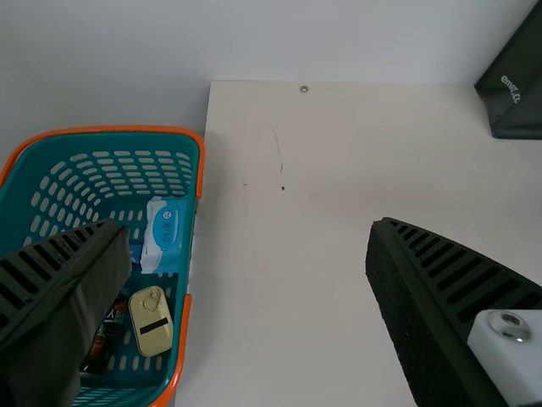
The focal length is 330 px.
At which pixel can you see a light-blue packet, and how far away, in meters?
(165, 242), 0.556 meters

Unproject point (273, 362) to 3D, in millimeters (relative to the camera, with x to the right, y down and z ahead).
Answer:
(3, 198, 396)

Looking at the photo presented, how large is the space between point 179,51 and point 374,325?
19.97 inches

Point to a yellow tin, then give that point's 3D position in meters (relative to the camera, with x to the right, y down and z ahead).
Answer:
(153, 326), at (-0.177, 0.193, 0.496)

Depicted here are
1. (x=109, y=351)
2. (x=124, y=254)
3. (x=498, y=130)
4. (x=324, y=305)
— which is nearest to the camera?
(x=124, y=254)

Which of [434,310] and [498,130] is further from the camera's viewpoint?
[498,130]

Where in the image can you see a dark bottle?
(104, 335)

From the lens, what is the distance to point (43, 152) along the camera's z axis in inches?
19.01

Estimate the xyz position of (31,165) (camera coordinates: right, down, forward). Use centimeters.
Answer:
(-34.4, -4.7, 46.9)

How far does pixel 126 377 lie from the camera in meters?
0.500

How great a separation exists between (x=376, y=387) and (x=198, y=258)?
10.71 inches

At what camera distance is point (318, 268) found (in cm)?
44.8

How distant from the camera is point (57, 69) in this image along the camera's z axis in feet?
1.871

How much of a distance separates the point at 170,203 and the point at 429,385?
0.562 metres

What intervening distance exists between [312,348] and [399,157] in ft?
1.053

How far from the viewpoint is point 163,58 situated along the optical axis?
55.2 cm

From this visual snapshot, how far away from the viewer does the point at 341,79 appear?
59.7 centimetres

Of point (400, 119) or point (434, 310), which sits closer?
point (434, 310)

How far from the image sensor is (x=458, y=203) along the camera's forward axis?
19.54 inches

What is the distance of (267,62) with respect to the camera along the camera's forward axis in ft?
1.849
